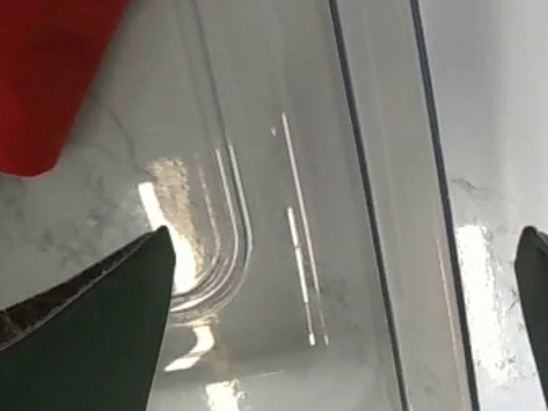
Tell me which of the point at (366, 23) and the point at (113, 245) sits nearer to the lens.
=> The point at (366, 23)
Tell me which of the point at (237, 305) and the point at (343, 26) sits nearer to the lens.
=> The point at (343, 26)
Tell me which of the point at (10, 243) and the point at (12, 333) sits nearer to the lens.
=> The point at (12, 333)
